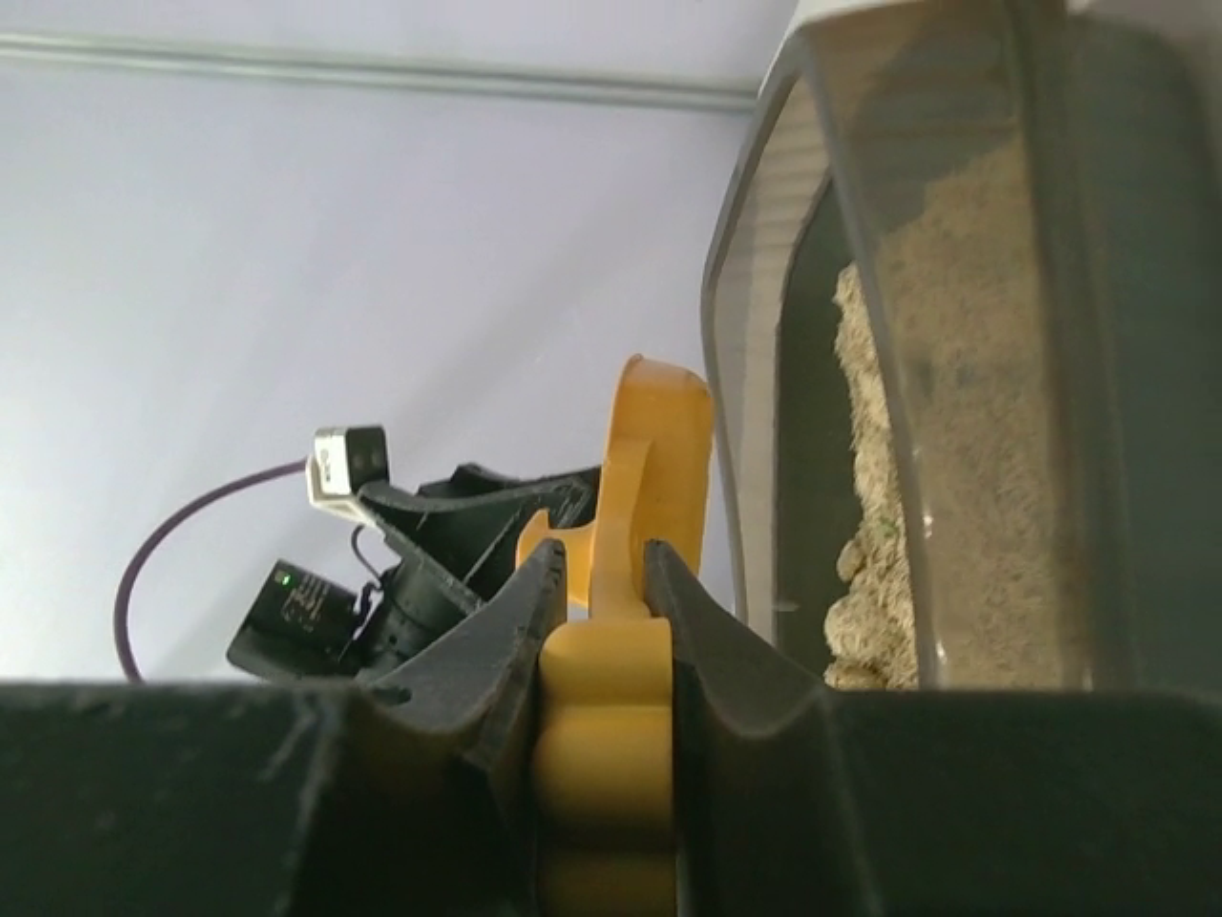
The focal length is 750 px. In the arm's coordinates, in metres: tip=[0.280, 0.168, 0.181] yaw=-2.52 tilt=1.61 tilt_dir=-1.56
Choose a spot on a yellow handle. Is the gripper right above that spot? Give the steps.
Yellow handle: at (646, 459)
Where the gripper would land: (1121, 584)
Offset right in the picture ≈ 0.004 m
Offset up in the picture ≈ 0.057 m
Picture right, in the arm's axes = (cos(yaw), sin(yaw)) = (cos(-2.52), sin(-2.52)) = (-0.813, -0.582)
Picture up, in the arm's axes = (-sin(yaw), cos(yaw)) = (0.582, -0.813)
Move = offset right · picture right + offset up · picture up = 0.004 · (-0.813, -0.582) + 0.057 · (0.582, -0.813) = (0.030, -0.049) m
Target = tip + move = (0.280, 0.168) + (0.030, -0.049) = (0.310, 0.119) m
Distance to move = √(0.030² + (-0.049)²) = 0.057 m
Lined up (within 0.02 m)? 0.057 ≥ 0.02, so no
